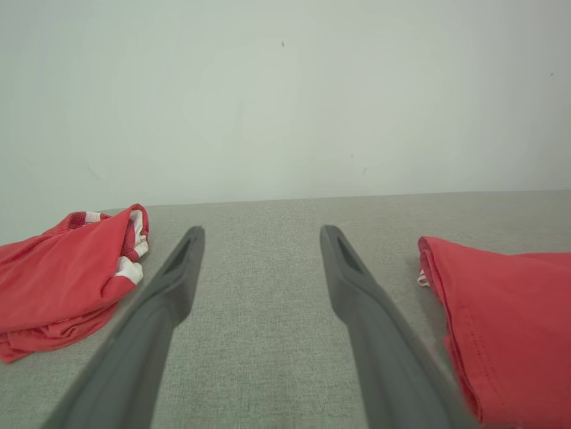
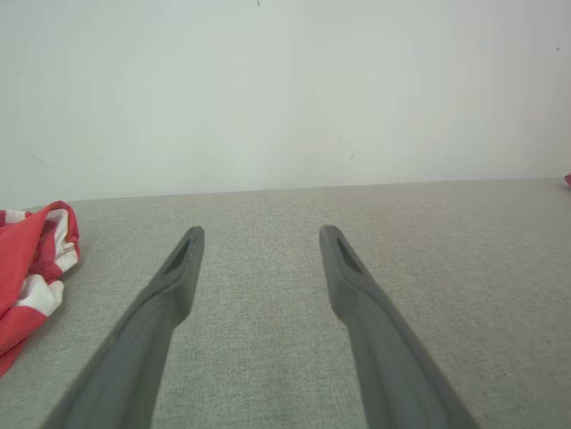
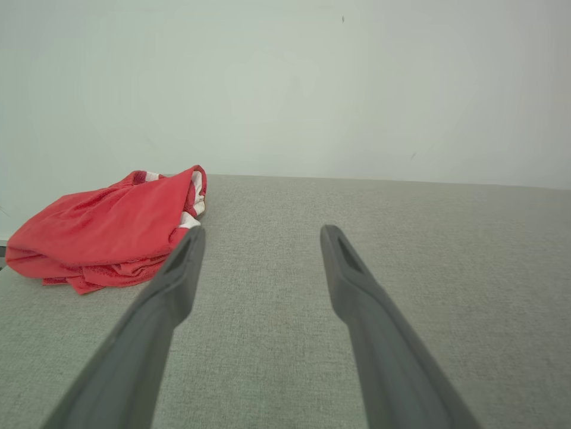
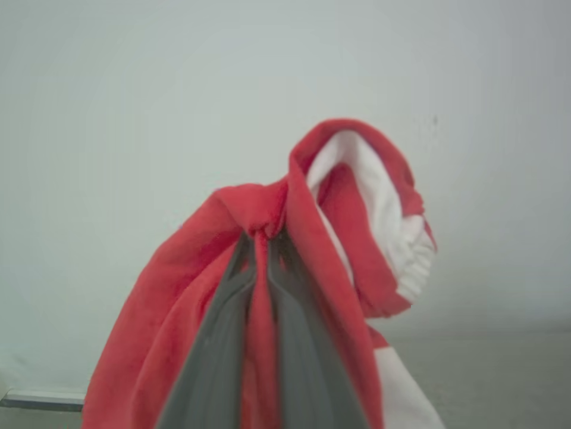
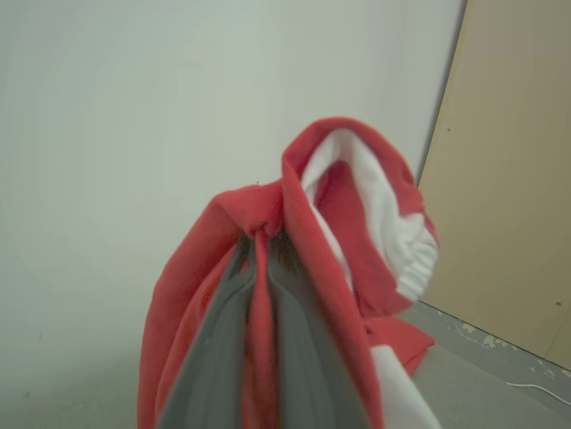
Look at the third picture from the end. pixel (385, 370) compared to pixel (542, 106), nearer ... pixel (385, 370)
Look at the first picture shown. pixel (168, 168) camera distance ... 58.5 cm
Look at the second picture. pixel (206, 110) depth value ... 48.7 cm
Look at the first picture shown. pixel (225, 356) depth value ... 21.3 cm
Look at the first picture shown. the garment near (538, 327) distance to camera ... 21.5 cm
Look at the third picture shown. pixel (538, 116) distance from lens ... 60.2 cm
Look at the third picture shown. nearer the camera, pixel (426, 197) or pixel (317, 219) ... pixel (317, 219)
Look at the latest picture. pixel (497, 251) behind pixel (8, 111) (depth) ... 62.6 cm
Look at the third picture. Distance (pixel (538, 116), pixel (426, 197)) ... 39.6 cm
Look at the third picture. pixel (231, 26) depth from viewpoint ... 52.7 cm
